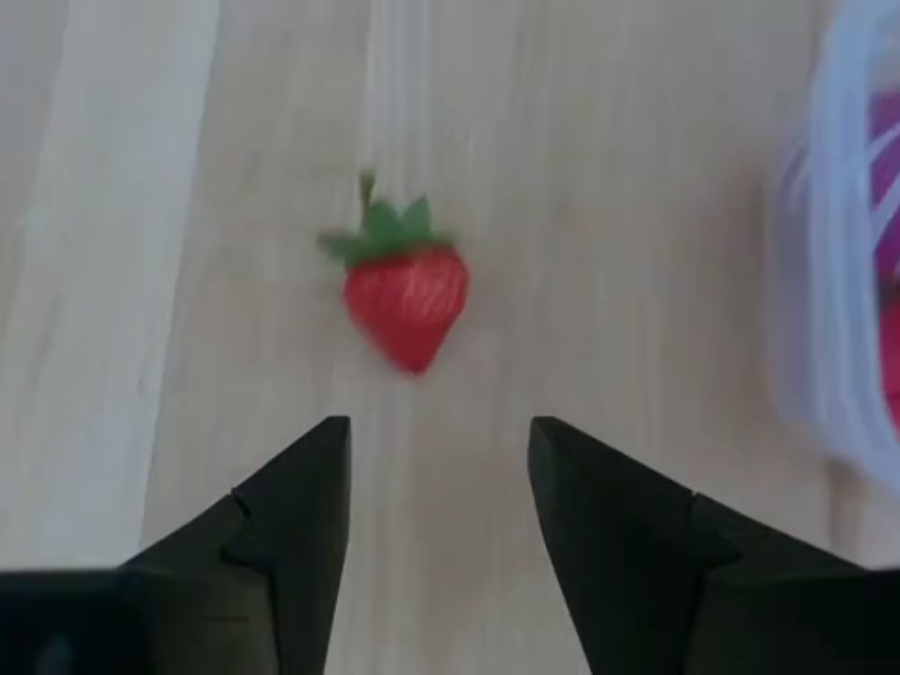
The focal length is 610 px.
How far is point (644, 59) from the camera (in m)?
0.188
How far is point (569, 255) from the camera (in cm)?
17.7
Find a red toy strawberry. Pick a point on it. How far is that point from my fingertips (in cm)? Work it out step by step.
Where the fingertips would meet: at (445, 449), depth: about 11.0 cm
Red toy strawberry: at (407, 270), depth: about 14.6 cm
Ahead = object depth - fingertip depth = 14.6 - 11.0 = 3.6 cm
Right of the fingertips: about -0.6 cm
Down from the fingertips: about -3.6 cm
Distance = sqrt(ahead^2 + right^2 + down^2) = sqrt(3.6^2 + (-0.6)^2 + (-3.6)^2) = 5.1 cm
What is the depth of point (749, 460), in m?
0.167
